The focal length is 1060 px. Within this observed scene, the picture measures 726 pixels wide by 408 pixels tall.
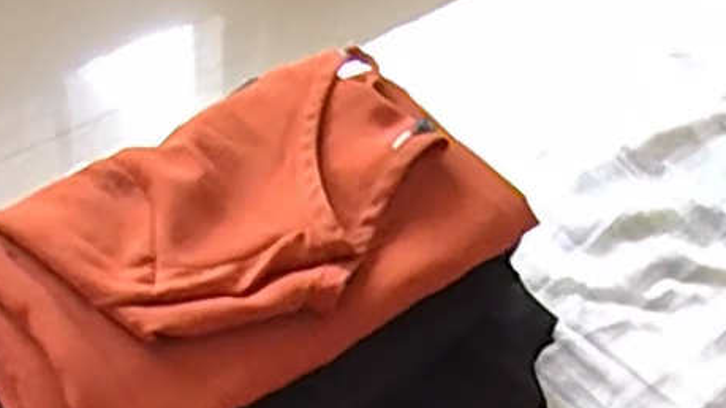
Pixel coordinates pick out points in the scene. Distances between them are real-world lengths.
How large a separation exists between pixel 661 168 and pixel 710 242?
71 millimetres

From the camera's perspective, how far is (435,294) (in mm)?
530

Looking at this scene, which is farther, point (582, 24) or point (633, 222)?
point (582, 24)

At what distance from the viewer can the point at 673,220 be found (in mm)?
740

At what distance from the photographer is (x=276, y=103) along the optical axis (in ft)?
1.917

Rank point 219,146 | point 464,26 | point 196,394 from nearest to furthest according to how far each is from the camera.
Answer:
point 196,394
point 219,146
point 464,26

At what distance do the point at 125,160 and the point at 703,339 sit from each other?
37.7cm

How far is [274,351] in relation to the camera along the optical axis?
474 mm

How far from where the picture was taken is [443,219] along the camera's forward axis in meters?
0.529

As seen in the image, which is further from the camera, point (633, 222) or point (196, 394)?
point (633, 222)

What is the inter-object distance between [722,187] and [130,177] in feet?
1.472

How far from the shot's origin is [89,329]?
0.462 m

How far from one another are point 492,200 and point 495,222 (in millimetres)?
12

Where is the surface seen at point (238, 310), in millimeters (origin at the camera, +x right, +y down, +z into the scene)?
(-56, 48, 471)

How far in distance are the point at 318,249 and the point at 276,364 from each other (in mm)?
62

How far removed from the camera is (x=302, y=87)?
58.8 cm

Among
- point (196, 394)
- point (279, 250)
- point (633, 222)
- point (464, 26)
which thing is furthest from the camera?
point (464, 26)

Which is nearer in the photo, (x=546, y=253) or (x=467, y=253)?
(x=467, y=253)

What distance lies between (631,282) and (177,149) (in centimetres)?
31.6

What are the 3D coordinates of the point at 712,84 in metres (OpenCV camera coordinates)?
(0.277, -0.094, 0.852)

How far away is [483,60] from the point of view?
2.716 feet

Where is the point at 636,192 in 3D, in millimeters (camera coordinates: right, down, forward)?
(193, -8, 752)

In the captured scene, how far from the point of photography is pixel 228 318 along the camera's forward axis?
46.7 cm
